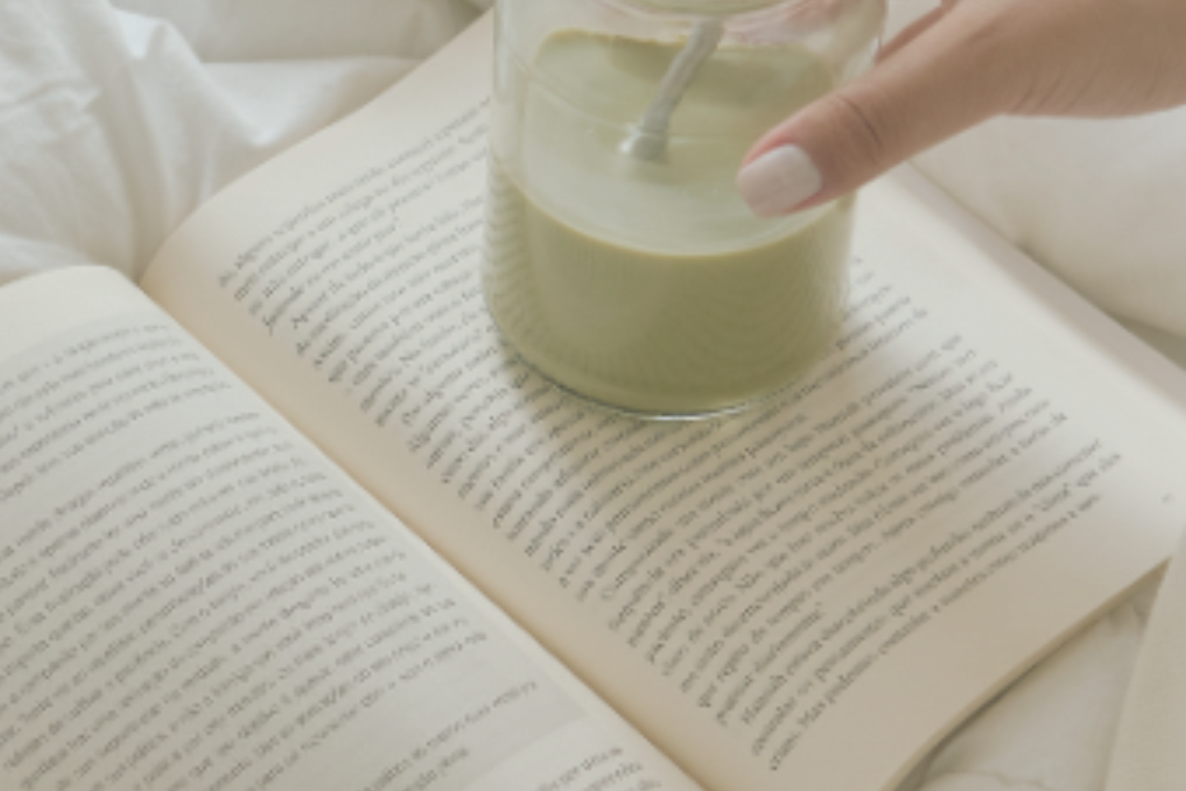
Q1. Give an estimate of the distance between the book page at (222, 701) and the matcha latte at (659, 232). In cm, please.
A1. Close to 13.2 cm.

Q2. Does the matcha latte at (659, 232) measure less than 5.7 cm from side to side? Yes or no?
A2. no

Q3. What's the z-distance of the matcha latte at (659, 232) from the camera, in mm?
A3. Somewhere near 538 mm.

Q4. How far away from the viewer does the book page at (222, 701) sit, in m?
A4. The depth is 0.551 m.

